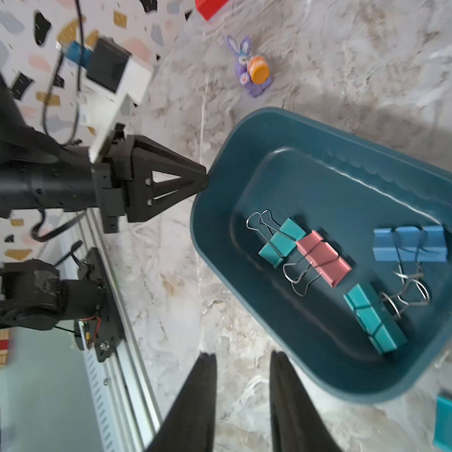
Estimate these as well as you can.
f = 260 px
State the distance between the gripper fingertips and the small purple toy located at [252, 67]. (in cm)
approximately 32.9 cm
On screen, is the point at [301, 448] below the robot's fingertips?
yes
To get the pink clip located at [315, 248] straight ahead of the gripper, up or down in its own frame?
down
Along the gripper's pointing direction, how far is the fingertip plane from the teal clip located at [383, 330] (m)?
approximately 0.088 m
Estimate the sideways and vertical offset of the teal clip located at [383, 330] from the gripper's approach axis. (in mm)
110 mm to the right and 83 mm down
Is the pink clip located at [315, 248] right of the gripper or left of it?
right
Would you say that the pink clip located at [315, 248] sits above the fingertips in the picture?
yes
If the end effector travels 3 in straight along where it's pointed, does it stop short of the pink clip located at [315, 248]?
yes
